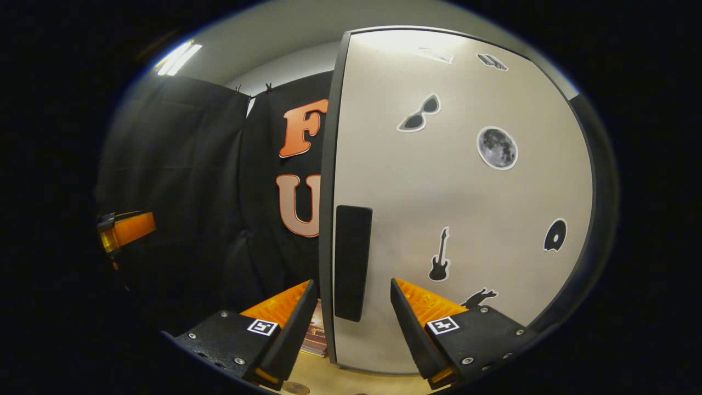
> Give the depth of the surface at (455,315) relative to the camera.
~6.5cm.
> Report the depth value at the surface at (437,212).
~16.2cm.
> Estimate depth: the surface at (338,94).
~19.1cm.
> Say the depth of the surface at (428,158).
~16.1cm.
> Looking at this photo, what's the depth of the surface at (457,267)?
~15.4cm.
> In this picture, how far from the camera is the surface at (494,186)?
~13.4cm.
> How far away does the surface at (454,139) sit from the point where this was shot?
~14.8cm.
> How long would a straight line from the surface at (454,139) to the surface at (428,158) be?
~3.9cm.
